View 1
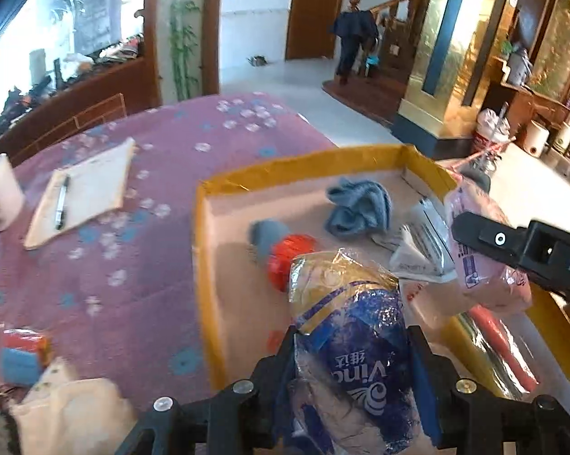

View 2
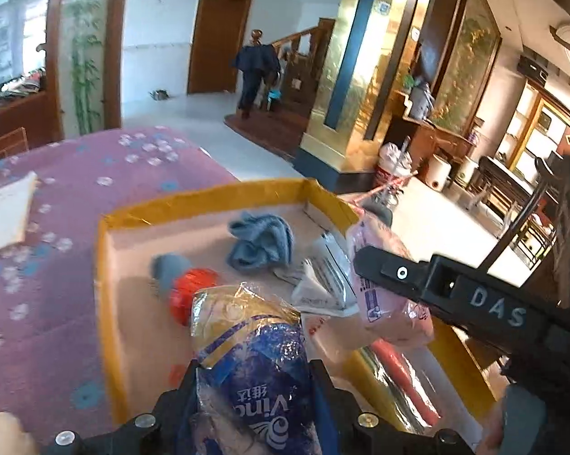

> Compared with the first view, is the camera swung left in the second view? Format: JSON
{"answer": "no"}
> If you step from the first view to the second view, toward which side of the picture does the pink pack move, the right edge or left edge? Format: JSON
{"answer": "left edge"}
